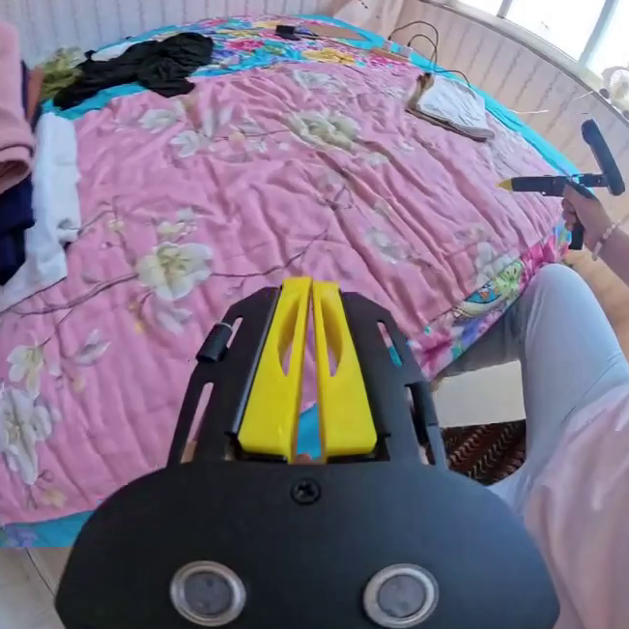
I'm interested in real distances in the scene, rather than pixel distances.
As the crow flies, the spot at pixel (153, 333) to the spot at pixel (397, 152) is 495mm.
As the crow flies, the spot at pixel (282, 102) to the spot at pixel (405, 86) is 442mm.
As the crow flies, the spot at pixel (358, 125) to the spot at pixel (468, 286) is 394mm.
